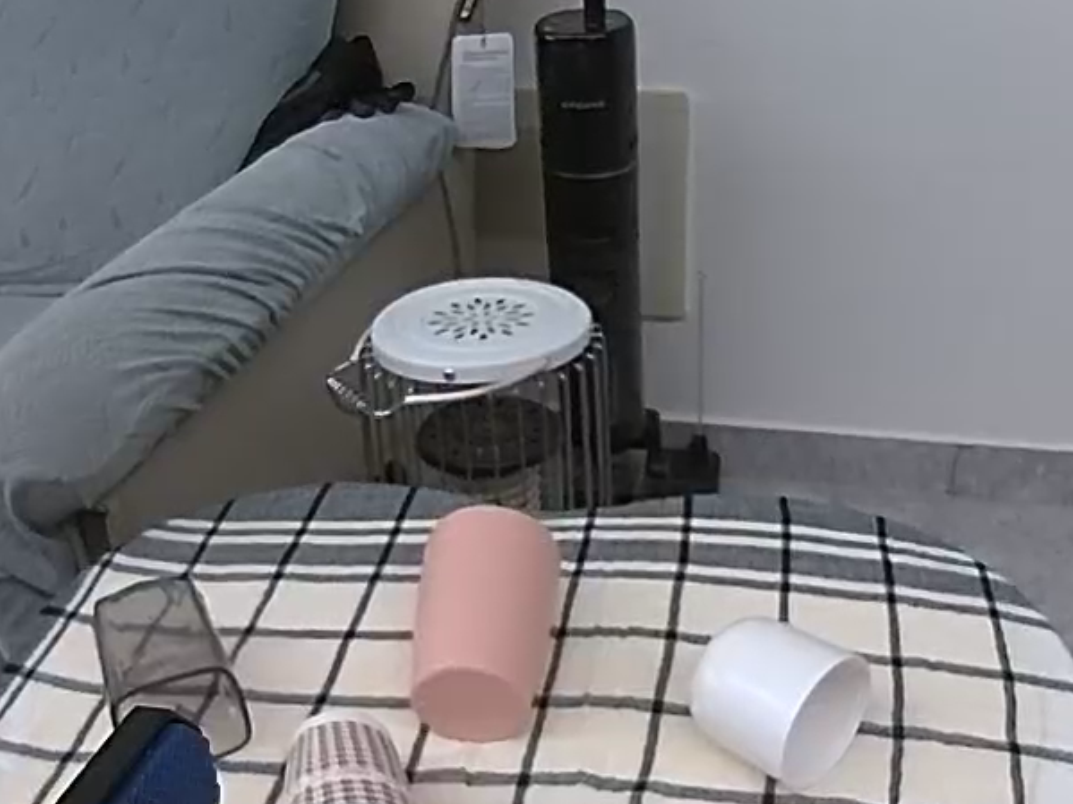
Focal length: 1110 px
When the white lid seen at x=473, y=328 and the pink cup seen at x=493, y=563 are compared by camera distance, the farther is the white lid.
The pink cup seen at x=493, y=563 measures 6.9 cm across.
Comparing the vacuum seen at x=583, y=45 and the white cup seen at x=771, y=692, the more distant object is the vacuum.
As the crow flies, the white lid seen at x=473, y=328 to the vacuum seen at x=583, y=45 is 42.6 cm.
